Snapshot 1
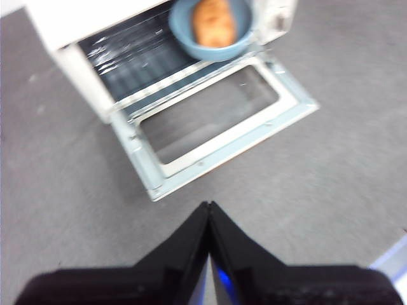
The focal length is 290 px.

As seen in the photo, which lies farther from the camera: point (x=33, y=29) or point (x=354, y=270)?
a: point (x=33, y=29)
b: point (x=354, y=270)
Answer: a
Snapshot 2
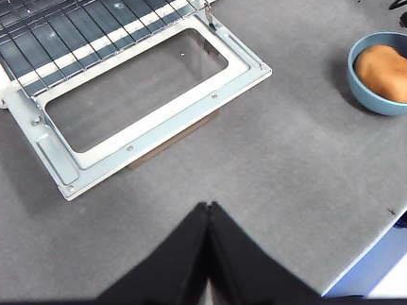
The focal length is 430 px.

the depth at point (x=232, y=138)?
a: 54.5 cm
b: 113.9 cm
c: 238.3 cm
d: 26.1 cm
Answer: a
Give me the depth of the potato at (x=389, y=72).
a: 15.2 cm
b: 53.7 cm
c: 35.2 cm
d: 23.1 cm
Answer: b
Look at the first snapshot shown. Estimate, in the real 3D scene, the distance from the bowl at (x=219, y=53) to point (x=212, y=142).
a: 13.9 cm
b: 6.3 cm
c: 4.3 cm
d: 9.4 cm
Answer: a
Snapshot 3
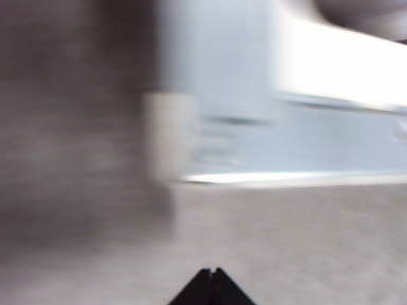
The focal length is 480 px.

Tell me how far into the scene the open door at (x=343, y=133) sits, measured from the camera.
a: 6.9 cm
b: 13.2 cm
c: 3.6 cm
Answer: b
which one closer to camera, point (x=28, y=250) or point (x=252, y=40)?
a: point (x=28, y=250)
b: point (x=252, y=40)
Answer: b
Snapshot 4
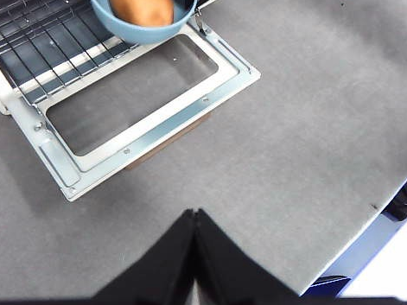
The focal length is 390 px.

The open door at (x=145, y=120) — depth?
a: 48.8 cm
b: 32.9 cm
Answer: a
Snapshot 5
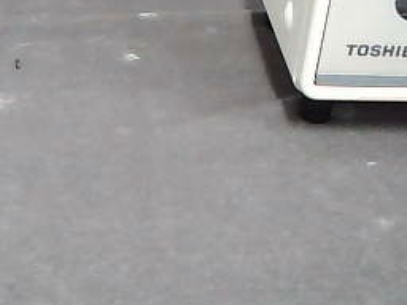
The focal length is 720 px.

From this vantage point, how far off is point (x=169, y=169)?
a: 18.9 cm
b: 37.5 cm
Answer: b
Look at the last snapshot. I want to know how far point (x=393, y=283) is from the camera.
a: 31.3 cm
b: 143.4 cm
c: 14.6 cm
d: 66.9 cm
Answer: a
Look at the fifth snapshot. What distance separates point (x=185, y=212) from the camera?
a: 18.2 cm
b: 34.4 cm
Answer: b
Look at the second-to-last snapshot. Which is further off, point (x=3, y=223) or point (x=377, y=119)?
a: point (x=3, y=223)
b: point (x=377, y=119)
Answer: b
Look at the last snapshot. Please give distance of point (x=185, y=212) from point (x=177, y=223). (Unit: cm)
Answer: 1.1 cm
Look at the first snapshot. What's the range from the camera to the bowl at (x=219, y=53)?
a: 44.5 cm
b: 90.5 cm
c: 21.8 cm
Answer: a
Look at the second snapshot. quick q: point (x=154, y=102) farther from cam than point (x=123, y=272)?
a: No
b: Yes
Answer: b
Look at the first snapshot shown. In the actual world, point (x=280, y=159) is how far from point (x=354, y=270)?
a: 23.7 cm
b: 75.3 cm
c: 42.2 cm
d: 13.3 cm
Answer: c
